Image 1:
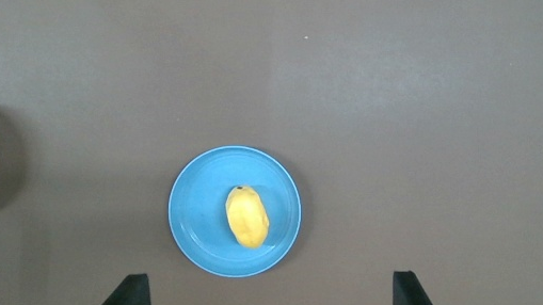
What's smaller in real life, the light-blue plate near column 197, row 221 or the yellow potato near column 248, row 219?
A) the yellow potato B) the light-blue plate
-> A
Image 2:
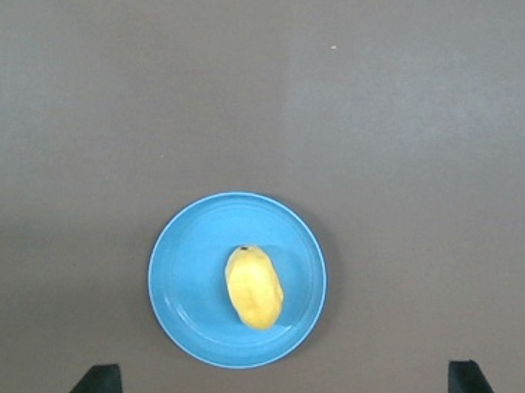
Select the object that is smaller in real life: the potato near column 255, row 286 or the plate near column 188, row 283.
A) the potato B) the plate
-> A
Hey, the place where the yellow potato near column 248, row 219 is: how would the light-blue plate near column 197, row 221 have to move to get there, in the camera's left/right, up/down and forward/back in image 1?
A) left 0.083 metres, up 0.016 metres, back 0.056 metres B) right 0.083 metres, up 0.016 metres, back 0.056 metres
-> B
